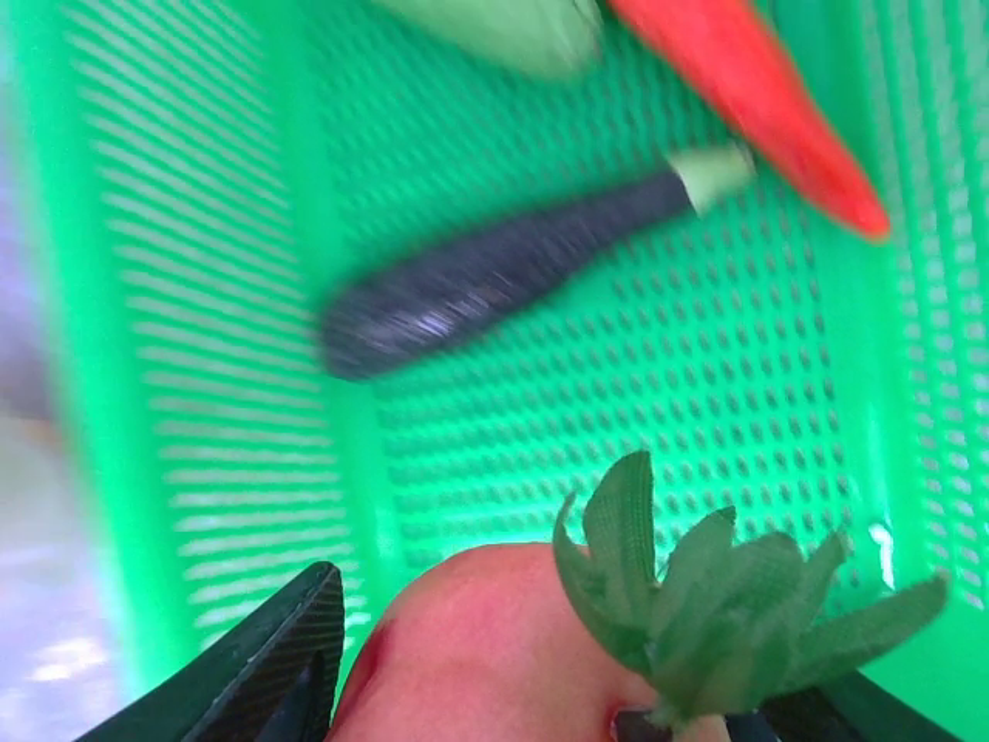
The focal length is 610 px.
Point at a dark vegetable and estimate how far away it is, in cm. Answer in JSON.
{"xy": [495, 279], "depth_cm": 20.0}
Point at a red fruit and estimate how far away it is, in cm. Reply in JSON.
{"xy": [464, 651], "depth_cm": 8.1}
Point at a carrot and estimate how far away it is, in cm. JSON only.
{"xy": [757, 93], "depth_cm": 18.9}
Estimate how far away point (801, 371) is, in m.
0.21
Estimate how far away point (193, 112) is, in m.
0.20
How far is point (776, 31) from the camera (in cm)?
20.5
